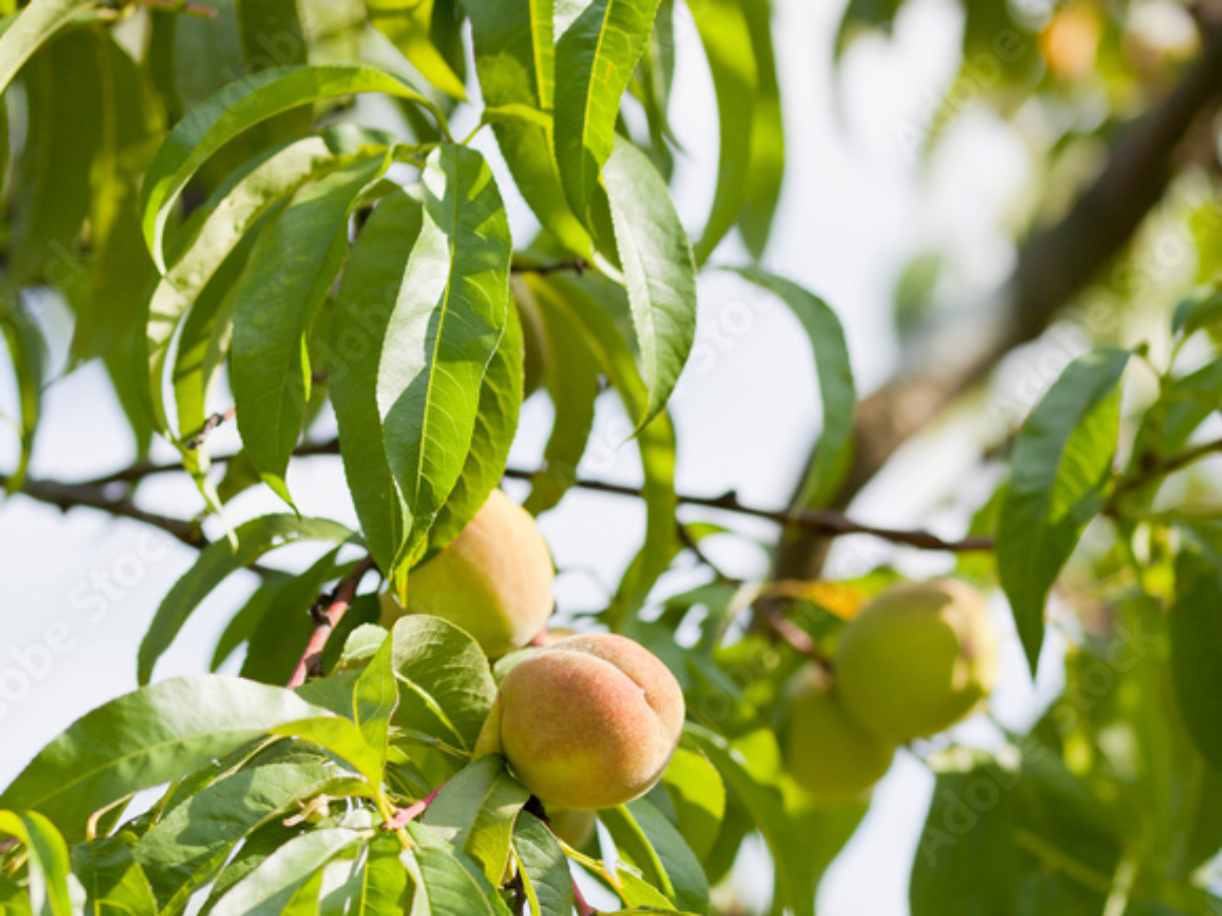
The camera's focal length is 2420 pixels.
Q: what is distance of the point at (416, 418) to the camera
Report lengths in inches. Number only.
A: 25.8
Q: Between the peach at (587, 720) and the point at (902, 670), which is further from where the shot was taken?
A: point at (902, 670)
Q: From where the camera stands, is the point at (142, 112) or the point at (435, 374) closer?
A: point at (435, 374)
